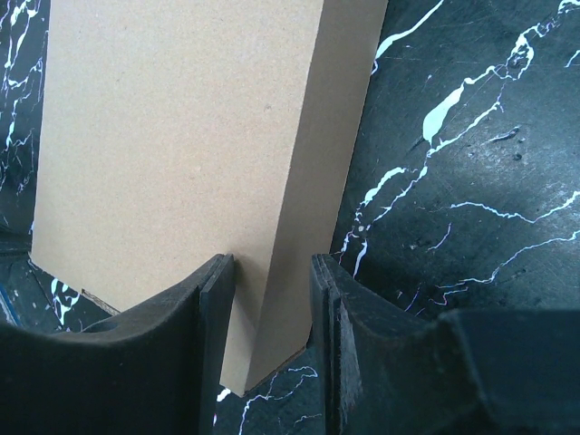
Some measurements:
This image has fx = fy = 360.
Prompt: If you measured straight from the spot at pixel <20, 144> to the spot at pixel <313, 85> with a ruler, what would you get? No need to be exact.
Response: 37 cm.

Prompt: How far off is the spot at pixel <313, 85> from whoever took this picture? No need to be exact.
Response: 13 cm.

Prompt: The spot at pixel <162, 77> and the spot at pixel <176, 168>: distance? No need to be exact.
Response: 4 cm.

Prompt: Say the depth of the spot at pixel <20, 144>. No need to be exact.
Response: 36 cm.

